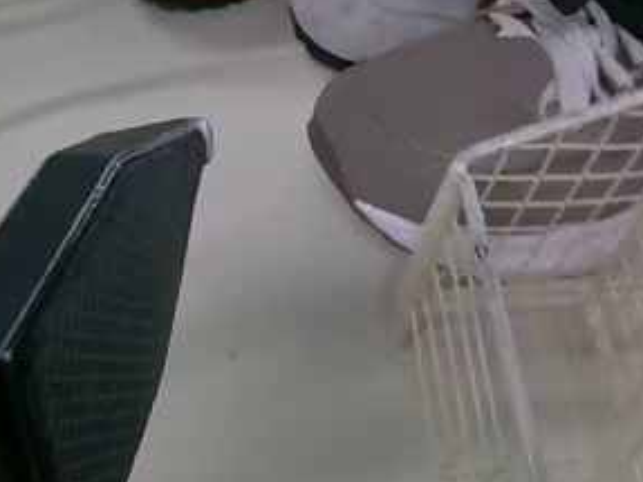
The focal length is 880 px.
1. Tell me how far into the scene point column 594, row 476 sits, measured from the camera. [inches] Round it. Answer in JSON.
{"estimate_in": 10}
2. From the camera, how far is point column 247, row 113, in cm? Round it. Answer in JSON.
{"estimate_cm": 33}
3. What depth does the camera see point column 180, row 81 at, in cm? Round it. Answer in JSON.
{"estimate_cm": 34}
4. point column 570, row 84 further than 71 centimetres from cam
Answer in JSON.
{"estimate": false}
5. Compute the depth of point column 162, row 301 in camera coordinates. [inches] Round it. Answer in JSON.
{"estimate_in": 4}
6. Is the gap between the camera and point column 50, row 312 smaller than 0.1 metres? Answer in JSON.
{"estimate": true}
